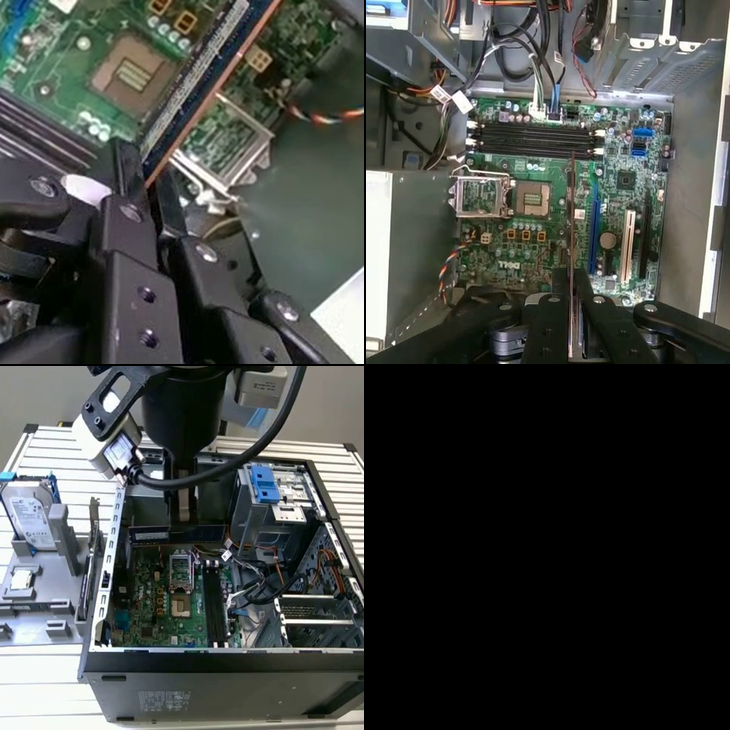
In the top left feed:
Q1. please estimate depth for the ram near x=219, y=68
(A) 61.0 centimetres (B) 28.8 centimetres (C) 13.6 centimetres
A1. C

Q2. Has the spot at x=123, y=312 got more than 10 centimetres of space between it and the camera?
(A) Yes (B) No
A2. B

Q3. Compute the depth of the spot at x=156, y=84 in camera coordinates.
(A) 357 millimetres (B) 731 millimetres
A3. A

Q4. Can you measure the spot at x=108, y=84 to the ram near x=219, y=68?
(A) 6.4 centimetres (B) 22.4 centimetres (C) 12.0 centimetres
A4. B

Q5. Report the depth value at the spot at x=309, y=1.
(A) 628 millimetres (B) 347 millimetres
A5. B

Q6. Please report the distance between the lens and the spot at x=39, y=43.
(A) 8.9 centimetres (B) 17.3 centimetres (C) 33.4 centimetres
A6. C

